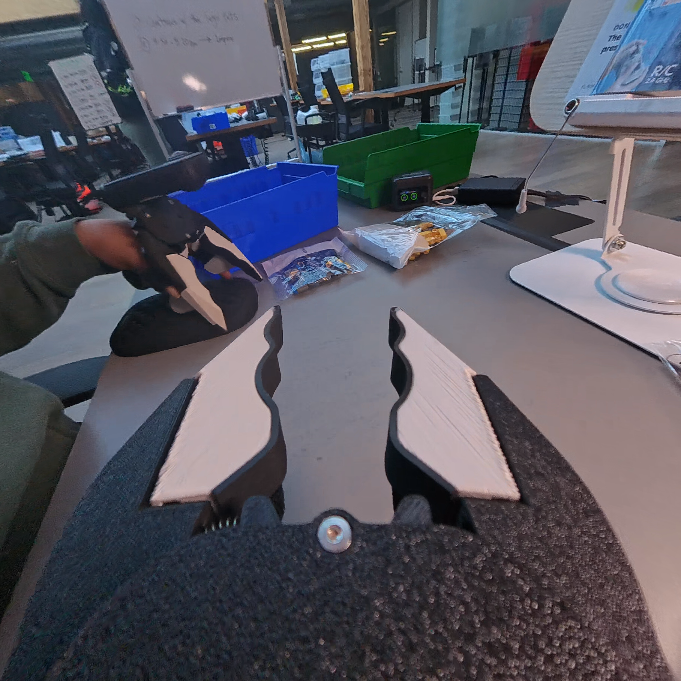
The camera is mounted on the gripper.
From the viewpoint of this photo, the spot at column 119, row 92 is 75.4 inches away.
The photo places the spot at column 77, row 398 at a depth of 16.2 inches.
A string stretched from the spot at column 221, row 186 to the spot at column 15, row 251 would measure 14.9 inches.
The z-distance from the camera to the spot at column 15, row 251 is 12.5 inches.
